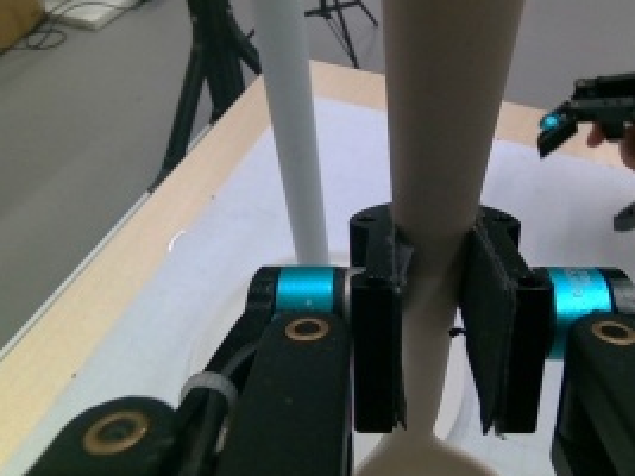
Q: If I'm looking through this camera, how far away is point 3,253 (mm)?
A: 1357 mm
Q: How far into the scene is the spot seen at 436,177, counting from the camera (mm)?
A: 82 mm
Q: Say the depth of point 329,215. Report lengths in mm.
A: 506 mm
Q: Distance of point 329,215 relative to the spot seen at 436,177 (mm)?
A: 425 mm
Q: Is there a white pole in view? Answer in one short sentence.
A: Yes, a white pole stands upright on the table.
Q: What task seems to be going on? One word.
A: Grasping
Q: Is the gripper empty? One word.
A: No
